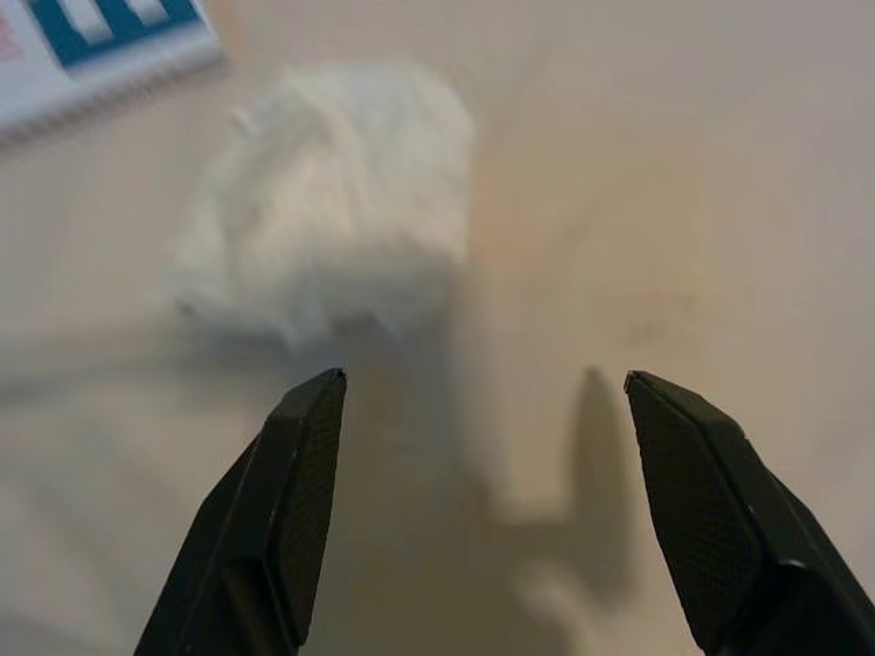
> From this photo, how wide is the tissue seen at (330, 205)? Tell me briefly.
Best guess: 6.2 centimeters.
